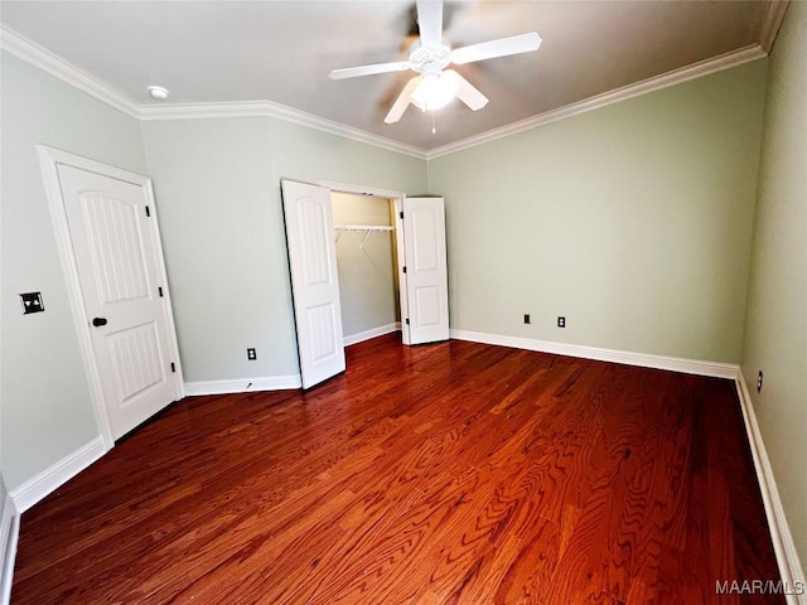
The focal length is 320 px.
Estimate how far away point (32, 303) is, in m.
1.85
